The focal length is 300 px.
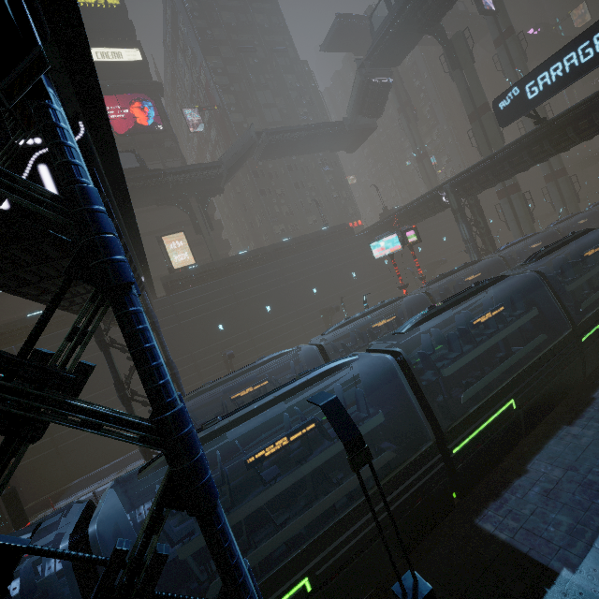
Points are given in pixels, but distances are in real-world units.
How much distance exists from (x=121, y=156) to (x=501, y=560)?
50.1 m

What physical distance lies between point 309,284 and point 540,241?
70.9 feet

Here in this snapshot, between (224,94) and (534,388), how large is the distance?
5213cm

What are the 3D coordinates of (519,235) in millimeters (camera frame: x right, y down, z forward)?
(24309, -7071, 33031)

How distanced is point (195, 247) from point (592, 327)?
1567 inches

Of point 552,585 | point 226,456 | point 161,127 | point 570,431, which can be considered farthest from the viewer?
point 161,127

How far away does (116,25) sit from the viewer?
40.9 meters

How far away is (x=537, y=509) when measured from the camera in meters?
7.81

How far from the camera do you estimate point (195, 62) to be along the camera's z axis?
157ft

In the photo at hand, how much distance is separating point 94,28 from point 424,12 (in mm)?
41532

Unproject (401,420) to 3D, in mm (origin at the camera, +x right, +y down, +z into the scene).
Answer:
(3224, 3813, 9422)

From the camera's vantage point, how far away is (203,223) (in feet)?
112

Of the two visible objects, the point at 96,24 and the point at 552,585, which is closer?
the point at 552,585

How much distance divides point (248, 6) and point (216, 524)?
7058cm

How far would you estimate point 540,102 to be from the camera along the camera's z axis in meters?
18.3

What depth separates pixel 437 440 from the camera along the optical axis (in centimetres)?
898

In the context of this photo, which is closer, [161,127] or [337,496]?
[337,496]

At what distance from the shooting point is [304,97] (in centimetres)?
5066

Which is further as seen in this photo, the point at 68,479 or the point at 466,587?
the point at 68,479

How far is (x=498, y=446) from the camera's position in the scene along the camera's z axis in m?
9.66

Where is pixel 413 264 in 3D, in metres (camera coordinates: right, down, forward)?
(15.92, -4.91, 41.94)

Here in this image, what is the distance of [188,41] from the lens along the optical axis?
155 ft

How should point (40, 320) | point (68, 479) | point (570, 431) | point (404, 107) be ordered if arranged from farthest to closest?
point (404, 107)
point (68, 479)
point (570, 431)
point (40, 320)
